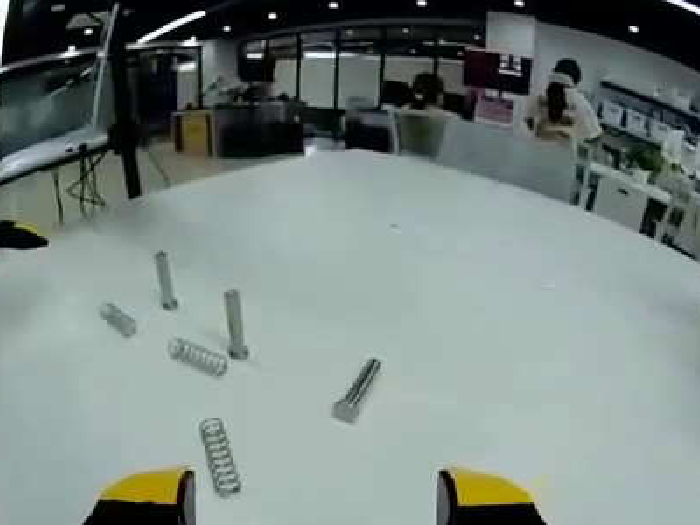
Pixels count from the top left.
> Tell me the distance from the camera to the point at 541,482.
Approx. 19.0 centimetres
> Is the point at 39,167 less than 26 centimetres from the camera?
No
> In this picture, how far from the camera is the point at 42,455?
Approx. 16.2 centimetres
